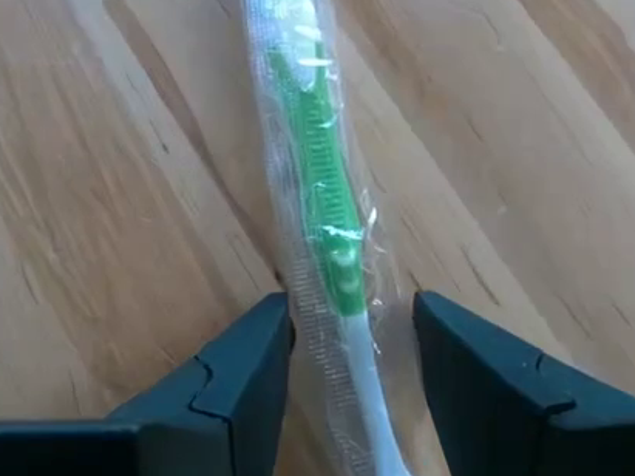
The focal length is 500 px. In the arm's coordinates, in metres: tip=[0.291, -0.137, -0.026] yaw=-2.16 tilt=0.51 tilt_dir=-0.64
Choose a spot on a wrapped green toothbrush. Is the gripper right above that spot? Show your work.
Wrapped green toothbrush: pixel (315, 178)
Going straight down, the gripper lands at: (358, 308)
Error right in the image ≈ -0.010 m
Error up in the image ≈ 0.026 m
Image right, in the arm's axes = (cos(yaw), sin(yaw)) = (cos(-2.16), sin(-2.16)) = (-0.556, -0.831)
Image up, in the arm's axes = (-sin(yaw), cos(yaw)) = (0.831, -0.556)
Move = error right · image right + error up · image up = -0.010 · (-0.556, -0.831) + 0.026 · (0.831, -0.556) = (0.027, -0.006) m
Target = tip + move = (0.291, -0.137) + (0.027, -0.006) = (0.318, -0.143) m
Distance to move = √(0.027² + (-0.006)²) = 0.028 m
Lined up (within 0.02 m)? 0.028 ≥ 0.02, so no
